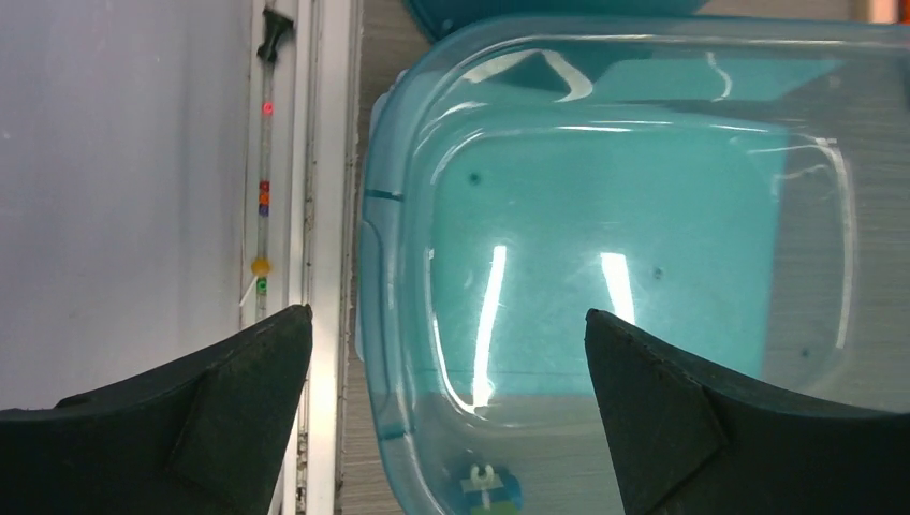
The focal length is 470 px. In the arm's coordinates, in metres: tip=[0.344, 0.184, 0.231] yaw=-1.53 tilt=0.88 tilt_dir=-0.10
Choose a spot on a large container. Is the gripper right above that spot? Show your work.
Large container: pixel (643, 168)
Spot straight below the gripper: (415, 290)
Gap right in the image ≈ 0.146 m
Gap up in the image ≈ 0.074 m
Image right, in the arm's axes = (cos(yaw), sin(yaw)) = (cos(-1.53), sin(-1.53)) = (0.041, -0.999)
Image up, in the arm's axes = (-sin(yaw), cos(yaw)) = (0.999, 0.041)
Move = gap right * image right + gap up * image up = 0.146 * (0.041, -0.999) + 0.074 * (0.999, 0.041) = (0.080, -0.143) m
Goal = tip + move = (0.344, 0.184) + (0.080, -0.143) = (0.424, 0.041) m
Distance to move = sqrt(0.080^2 + (-0.143)^2) = 0.164 m
Lined up (within 0.02 m)? 0.164 >= 0.02, so no
